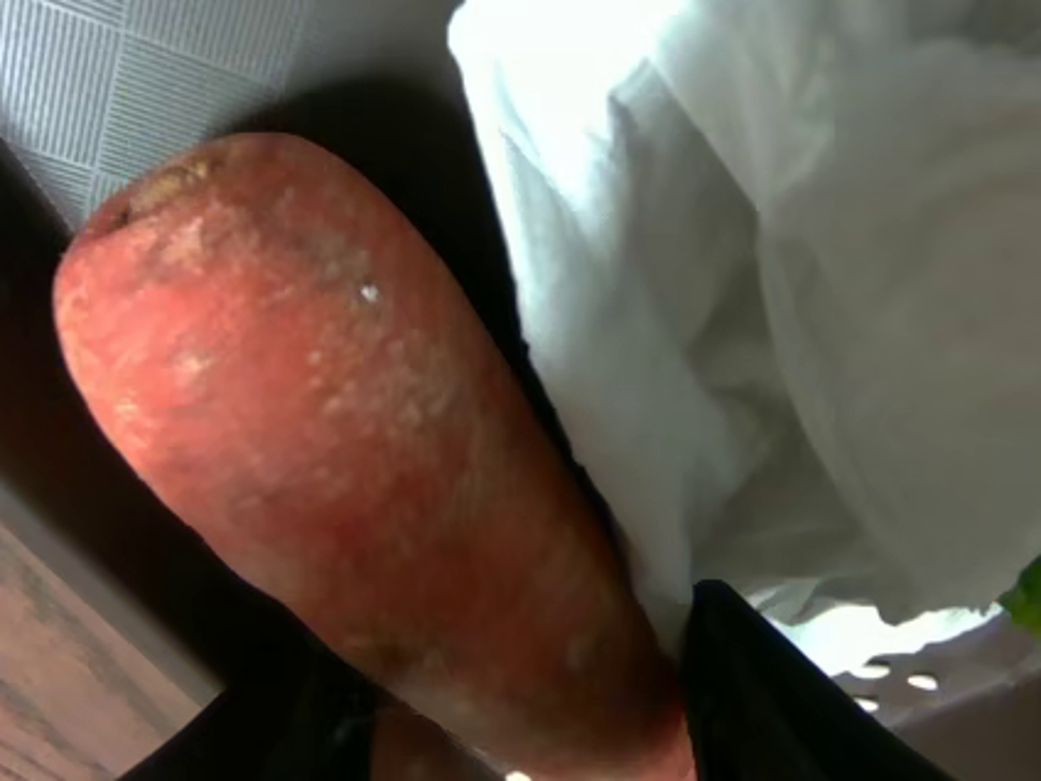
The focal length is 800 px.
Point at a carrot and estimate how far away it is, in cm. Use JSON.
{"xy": [293, 376], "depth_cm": 6.2}
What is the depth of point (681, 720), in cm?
8.8
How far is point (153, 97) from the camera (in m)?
0.067
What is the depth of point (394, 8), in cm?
6.6
